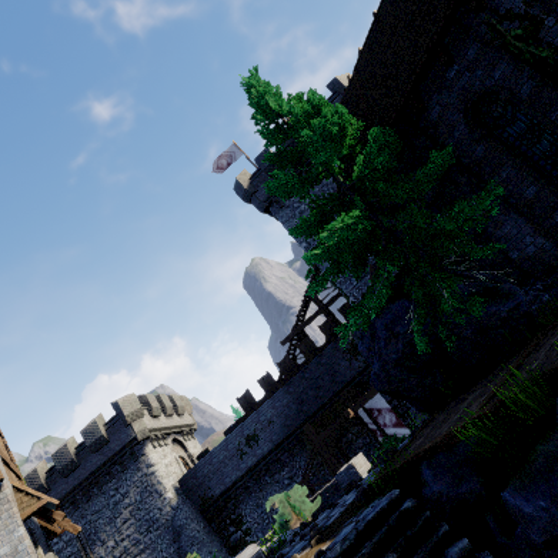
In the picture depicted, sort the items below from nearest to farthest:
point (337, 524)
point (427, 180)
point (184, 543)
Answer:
point (337, 524) < point (427, 180) < point (184, 543)

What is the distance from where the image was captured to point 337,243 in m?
9.97

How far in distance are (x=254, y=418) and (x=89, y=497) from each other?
12.5 m

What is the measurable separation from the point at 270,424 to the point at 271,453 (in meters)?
1.79

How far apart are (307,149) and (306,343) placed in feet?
82.8

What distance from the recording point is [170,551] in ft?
107

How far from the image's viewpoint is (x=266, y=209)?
32.9 meters

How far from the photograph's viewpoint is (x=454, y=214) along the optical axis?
872 centimetres

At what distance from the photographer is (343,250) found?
10218 mm

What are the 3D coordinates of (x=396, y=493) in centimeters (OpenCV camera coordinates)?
(172, 303, 724)

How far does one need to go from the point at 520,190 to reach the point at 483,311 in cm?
350

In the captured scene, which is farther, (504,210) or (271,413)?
(271,413)

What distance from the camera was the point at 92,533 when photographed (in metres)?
33.8

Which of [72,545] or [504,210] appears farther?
[72,545]

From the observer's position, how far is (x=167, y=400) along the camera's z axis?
40.3 m

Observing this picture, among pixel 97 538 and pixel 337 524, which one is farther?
pixel 97 538

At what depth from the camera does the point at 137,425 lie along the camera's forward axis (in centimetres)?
3442

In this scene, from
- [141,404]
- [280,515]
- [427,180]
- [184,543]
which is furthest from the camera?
[141,404]

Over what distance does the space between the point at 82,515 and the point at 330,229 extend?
33185 mm

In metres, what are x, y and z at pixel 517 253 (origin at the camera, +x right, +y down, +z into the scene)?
(5.85, -0.72, 11.18)

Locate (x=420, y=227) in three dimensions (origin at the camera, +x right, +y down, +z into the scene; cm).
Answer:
(301, -116, 960)

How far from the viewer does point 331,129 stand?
32.9 feet

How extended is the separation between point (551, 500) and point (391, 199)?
7.34 meters
